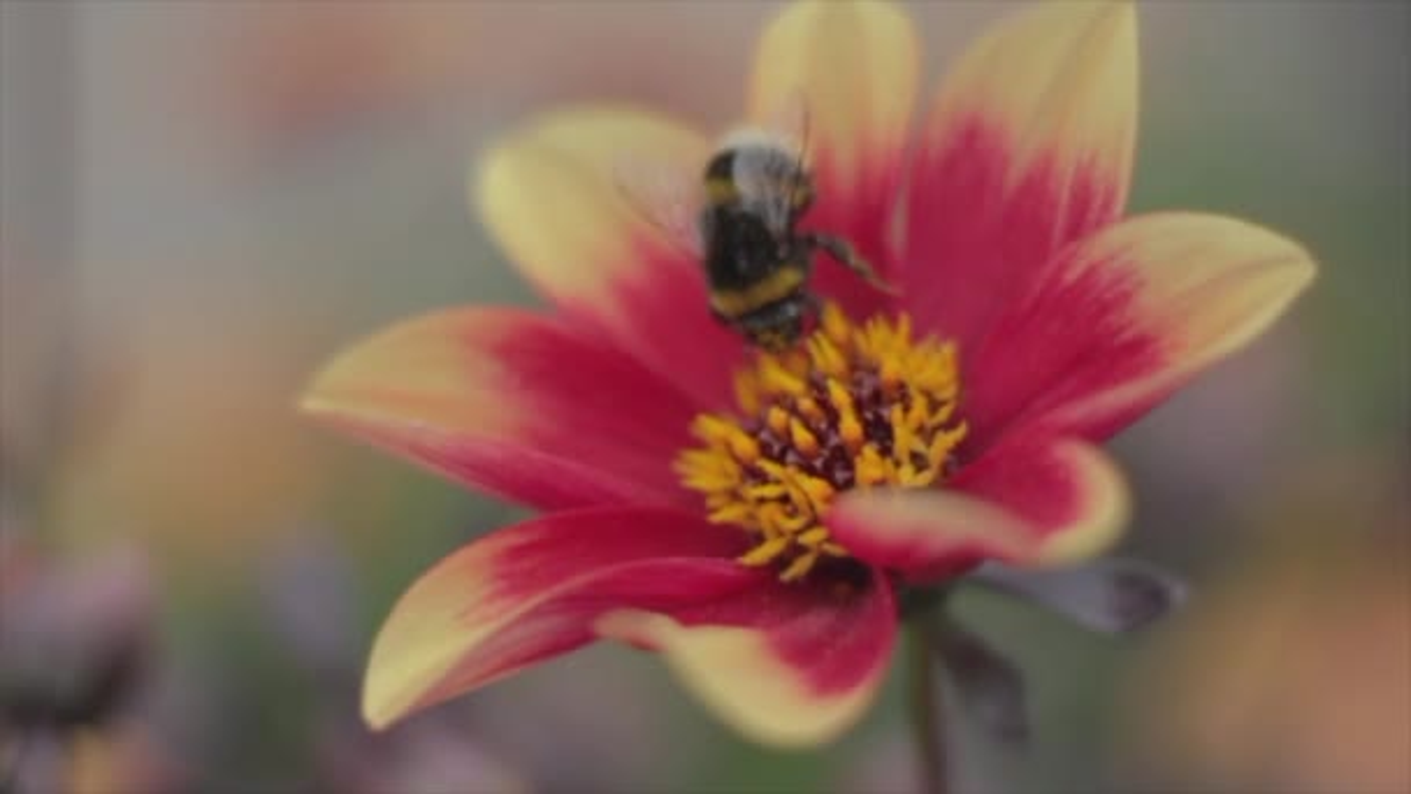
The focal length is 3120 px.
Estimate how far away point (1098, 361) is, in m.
0.203
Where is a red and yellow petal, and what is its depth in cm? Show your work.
Pixel: (511, 407)
Edge pixels: (326, 370), (688, 439)
Size in the image = sqrt((688 - 326)**2 + (439 - 370)**2) = 369 px
Real size ~ 2.6 cm
Depth = focal length * real size / size in the image = 3120 * 2.6 / 369 = 22.0 cm
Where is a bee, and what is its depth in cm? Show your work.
Pixel: (757, 237)
Edge pixels: (722, 140), (794, 344)
Size in the image = sqrt((794 - 722)**2 + (344 - 140)**2) = 216 px
Real size ~ 1.5 cm
Depth = focal length * real size / size in the image = 3120 * 1.5 / 216 = 21.7 cm
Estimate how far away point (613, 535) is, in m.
0.205
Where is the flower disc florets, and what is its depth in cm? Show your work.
Pixel: (825, 435)
Edge pixels: (711, 516), (952, 344)
Size in the image = sqrt((952 - 711)**2 + (516 - 344)**2) = 296 px
Real size ~ 2.0 cm
Depth = focal length * real size / size in the image = 3120 * 2.0 / 296 = 21.1 cm
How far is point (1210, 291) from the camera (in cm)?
19.5
